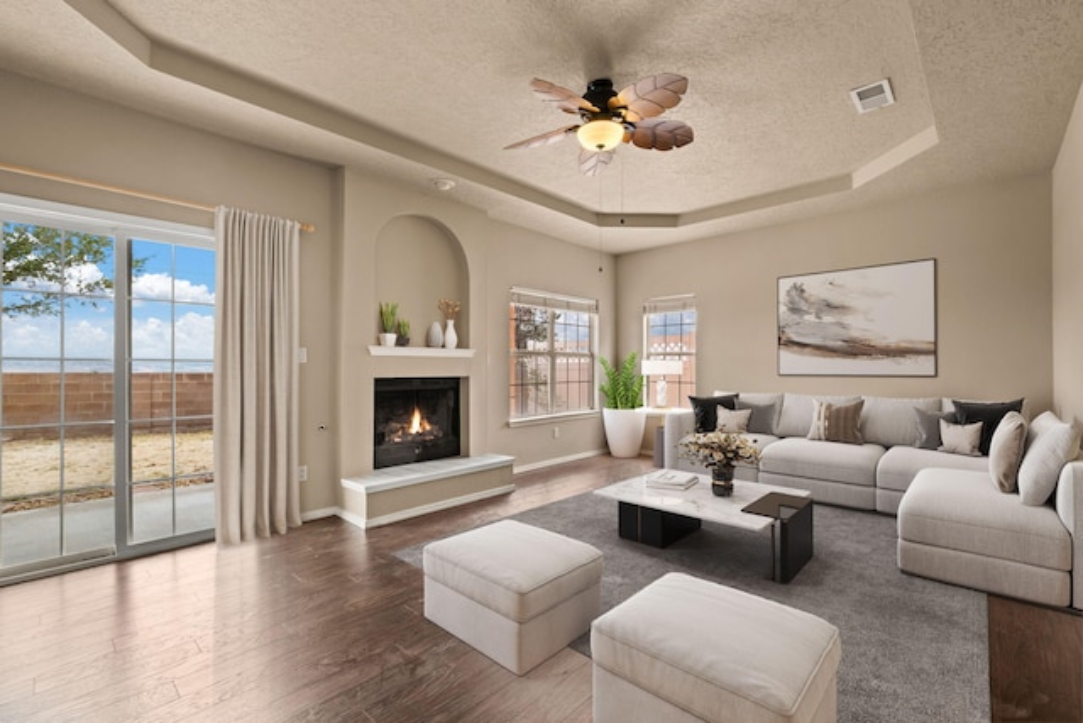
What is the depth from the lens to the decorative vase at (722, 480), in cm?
345.9
